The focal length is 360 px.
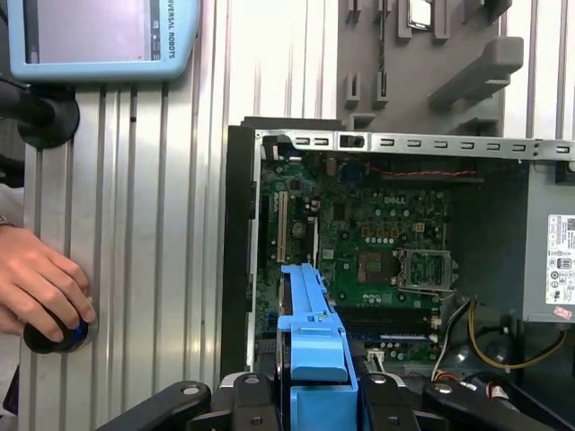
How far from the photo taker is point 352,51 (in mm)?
454

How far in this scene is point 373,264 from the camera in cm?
44.3

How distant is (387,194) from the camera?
1.451 ft

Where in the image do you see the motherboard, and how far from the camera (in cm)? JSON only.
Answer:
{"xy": [378, 242], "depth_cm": 44.2}

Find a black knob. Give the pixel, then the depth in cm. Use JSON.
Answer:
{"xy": [38, 339], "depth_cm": 40.3}

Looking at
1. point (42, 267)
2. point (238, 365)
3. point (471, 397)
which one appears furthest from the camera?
point (42, 267)

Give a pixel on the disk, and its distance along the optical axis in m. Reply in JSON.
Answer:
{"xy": [309, 331], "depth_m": 0.131}

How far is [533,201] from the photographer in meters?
0.304

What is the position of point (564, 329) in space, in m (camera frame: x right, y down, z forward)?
(0.295, 0.117, 0.373)

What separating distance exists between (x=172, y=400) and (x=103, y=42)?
1.520 feet

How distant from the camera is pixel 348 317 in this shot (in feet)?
1.440

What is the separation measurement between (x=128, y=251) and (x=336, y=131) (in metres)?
0.319

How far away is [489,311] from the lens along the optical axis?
45.4 cm

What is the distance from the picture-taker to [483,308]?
17.88 inches

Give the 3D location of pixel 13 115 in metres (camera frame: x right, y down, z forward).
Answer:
(-0.307, -0.118, 0.399)

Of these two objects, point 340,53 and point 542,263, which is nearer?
point 542,263

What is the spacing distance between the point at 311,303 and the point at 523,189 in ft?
0.821

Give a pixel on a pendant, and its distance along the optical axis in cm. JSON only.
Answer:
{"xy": [98, 36], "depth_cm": 42.9}

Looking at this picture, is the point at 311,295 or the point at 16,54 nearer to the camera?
the point at 311,295

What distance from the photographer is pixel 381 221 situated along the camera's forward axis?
443 millimetres

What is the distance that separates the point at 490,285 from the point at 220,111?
1.214 feet
